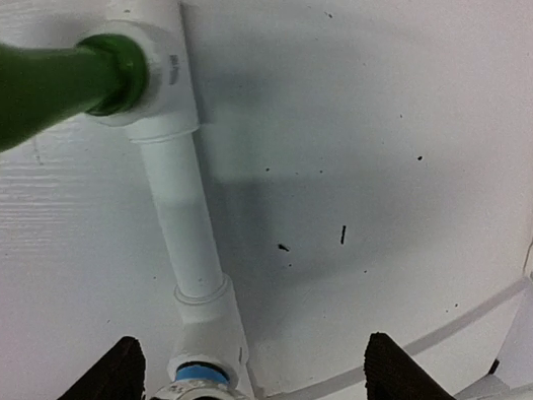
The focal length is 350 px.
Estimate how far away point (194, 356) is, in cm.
15.8
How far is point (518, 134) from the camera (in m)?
0.280
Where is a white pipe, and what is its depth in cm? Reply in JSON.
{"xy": [168, 160], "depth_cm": 15.9}
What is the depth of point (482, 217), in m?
0.289
